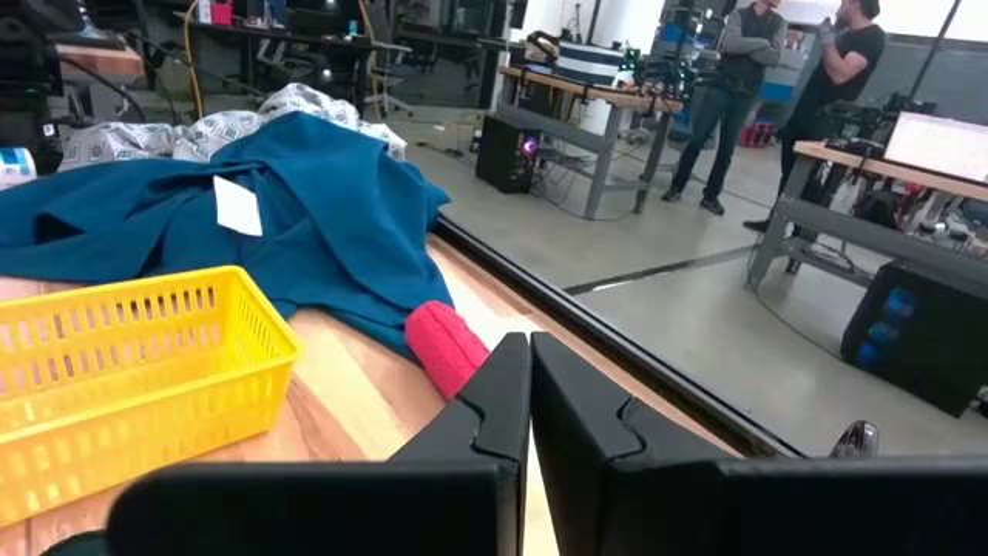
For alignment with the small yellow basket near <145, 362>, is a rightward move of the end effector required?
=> No.
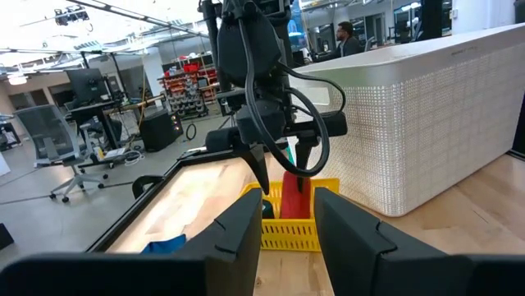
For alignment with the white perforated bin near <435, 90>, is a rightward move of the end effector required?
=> Yes.
